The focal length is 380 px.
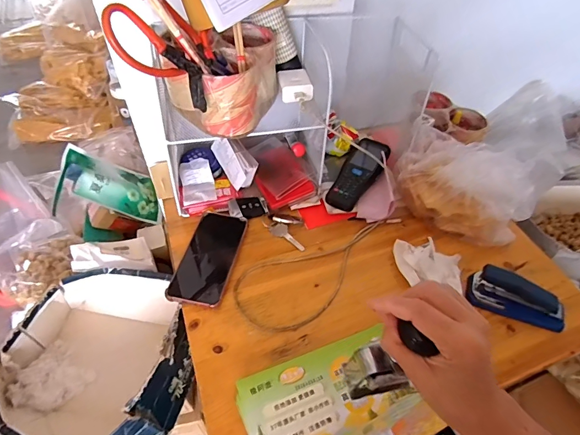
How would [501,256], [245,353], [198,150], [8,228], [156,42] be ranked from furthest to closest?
[8,228]
[198,150]
[501,256]
[245,353]
[156,42]

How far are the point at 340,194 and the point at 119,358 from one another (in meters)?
0.510

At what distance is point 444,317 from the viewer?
10.72 inches

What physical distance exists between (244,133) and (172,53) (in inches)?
5.47

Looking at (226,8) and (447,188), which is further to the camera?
(447,188)

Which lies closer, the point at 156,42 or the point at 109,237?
the point at 156,42

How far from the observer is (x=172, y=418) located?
657 millimetres

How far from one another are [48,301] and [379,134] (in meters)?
0.712

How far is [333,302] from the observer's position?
545 mm

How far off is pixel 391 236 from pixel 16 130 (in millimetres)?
1470

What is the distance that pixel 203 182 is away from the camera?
66.2 centimetres

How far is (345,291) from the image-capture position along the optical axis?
1.832ft

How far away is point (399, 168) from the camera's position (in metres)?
0.619

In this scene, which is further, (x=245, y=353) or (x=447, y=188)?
(x=447, y=188)

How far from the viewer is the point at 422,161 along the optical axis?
609 millimetres

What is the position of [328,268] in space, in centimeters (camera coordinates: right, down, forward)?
(6.0, 7.7, 58.1)

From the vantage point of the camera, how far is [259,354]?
0.497m

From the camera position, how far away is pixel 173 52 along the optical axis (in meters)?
0.443

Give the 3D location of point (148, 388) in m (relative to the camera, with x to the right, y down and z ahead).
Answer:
(-0.231, 0.280, 0.637)

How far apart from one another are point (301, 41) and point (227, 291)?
16.37 inches

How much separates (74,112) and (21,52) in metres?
0.632

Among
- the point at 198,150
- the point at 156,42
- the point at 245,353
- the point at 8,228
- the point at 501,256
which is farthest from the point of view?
the point at 8,228

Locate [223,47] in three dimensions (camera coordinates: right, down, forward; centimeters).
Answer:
(-8.9, -23.2, 52.1)
